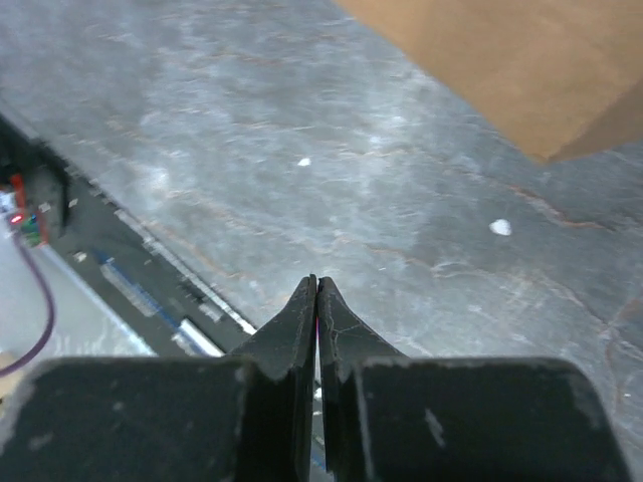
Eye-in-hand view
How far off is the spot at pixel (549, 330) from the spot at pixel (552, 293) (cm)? 1.7
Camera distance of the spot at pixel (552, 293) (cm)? 15.7
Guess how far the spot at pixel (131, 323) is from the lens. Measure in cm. 35.9
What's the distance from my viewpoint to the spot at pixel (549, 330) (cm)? 16.3
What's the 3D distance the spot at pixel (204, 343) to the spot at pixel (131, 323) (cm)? 10.0
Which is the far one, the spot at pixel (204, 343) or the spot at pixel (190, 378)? spot at pixel (204, 343)
